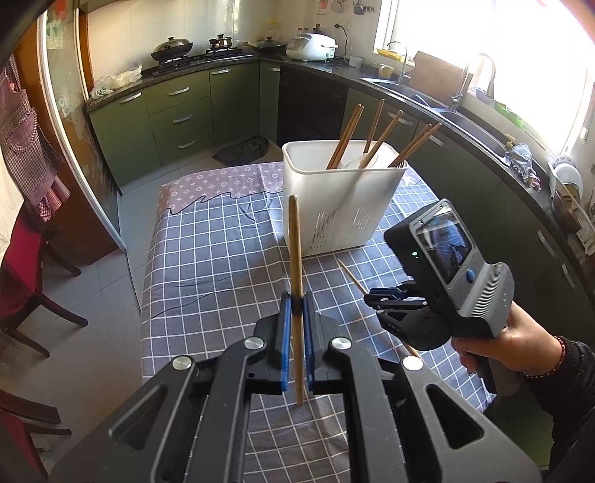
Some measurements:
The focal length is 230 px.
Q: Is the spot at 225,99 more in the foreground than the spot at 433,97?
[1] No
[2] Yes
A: 1
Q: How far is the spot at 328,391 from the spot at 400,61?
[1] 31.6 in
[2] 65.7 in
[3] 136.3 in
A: 2
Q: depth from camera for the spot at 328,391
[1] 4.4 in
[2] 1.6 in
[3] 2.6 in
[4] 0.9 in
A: 3
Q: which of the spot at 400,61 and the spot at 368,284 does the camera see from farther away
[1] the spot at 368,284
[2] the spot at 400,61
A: 2
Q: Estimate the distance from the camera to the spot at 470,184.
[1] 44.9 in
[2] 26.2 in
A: 2
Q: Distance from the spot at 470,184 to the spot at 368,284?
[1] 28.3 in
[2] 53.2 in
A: 1
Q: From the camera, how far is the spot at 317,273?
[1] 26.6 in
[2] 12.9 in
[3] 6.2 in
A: 2
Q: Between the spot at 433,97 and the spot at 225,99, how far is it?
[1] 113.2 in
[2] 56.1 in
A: 2
